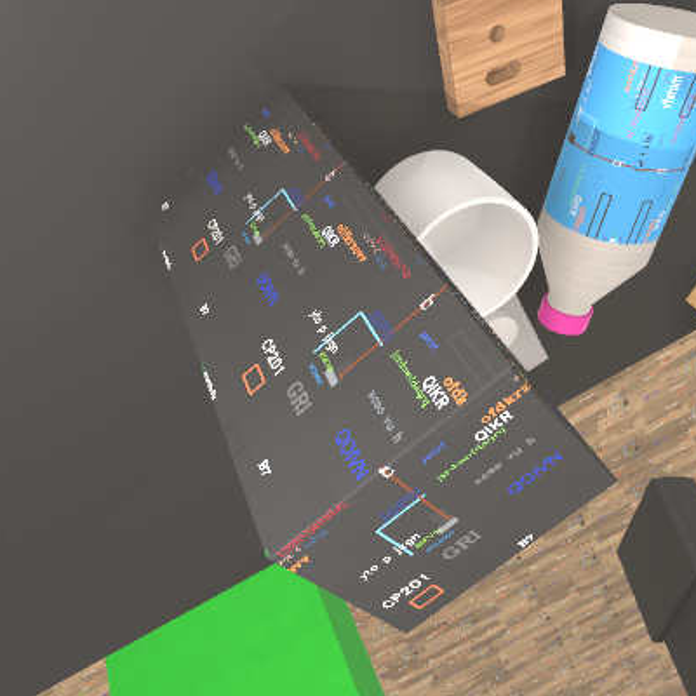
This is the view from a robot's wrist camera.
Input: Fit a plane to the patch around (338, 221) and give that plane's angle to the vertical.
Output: about 0 degrees
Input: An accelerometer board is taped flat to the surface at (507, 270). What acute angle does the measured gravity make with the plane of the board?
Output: about 0 degrees
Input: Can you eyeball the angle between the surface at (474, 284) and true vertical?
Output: about 1 degree
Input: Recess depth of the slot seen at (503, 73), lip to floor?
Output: about 1.3 centimetres
